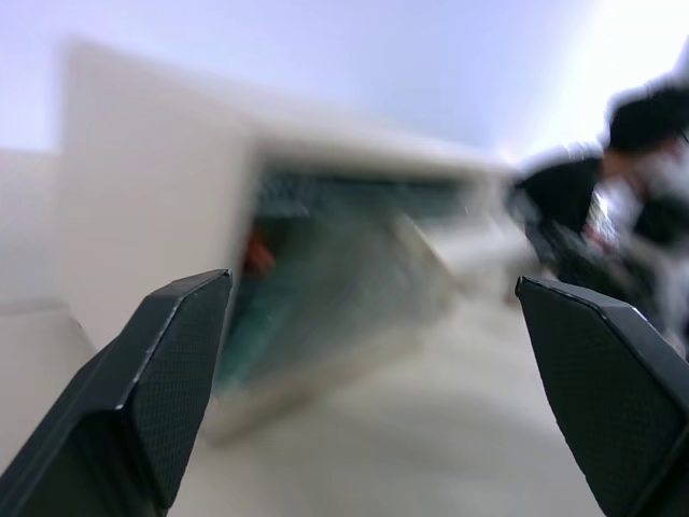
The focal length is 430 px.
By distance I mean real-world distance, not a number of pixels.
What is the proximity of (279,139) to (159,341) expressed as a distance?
10.8 centimetres

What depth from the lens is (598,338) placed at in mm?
71

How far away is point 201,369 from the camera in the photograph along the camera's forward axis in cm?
8.0

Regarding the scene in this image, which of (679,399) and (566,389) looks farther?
(566,389)

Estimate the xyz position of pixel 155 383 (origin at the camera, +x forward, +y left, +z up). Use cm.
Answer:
(6.2, 2.8, -1.8)

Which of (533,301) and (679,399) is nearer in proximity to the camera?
(679,399)

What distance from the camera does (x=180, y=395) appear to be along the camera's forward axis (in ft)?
0.229

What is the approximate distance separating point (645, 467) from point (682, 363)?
1.6cm

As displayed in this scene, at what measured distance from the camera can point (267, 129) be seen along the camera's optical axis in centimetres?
15.4

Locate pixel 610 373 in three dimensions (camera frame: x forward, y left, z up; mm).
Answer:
(67, -43, -18)

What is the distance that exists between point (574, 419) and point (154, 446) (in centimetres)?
7.1

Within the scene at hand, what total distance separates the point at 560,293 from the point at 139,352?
76 mm

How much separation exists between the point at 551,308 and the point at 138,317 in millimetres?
78

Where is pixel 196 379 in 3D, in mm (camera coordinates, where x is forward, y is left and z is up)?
(77, 27, -22)

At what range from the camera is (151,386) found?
2.42 inches

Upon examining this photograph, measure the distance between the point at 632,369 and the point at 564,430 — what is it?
0.022m

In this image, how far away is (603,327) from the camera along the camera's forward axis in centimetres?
7.0

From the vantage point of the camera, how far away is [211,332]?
87 mm

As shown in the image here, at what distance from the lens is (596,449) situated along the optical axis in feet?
0.230

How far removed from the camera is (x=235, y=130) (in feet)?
0.504
